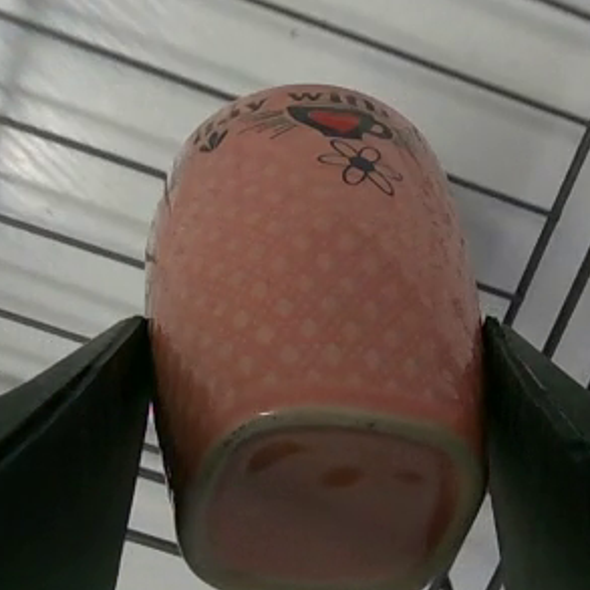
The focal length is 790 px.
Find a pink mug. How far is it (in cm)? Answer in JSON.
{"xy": [315, 297], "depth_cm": 11.9}
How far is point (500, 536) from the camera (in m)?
0.13
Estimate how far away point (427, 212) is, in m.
0.14
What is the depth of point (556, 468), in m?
0.09
